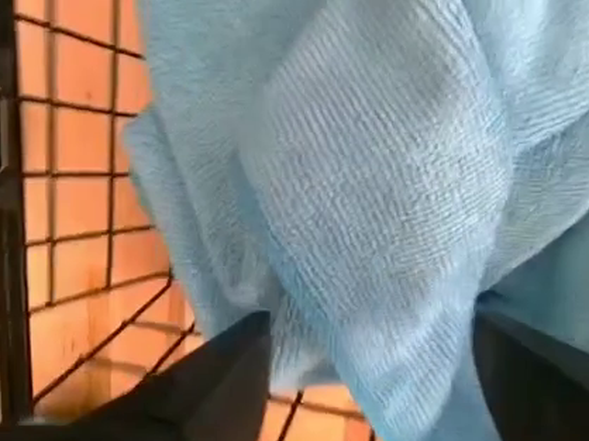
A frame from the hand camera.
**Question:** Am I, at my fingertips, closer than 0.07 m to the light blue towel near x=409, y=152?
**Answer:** Yes

